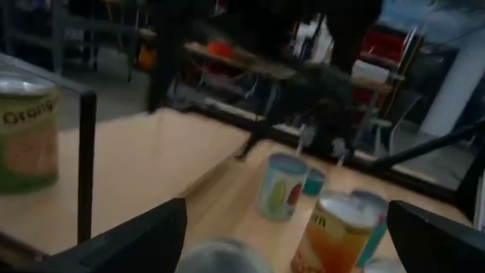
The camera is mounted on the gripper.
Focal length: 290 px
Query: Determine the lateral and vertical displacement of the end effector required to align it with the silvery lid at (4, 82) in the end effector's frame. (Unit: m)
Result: left 0.232 m and up 0.038 m
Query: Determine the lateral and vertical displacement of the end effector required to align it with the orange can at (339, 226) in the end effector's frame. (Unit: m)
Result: right 0.061 m and down 0.098 m
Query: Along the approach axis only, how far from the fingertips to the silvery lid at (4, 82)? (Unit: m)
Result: 0.155 m
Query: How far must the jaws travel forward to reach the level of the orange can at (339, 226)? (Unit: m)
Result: 0.151 m
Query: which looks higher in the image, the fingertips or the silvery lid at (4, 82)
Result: the silvery lid at (4, 82)
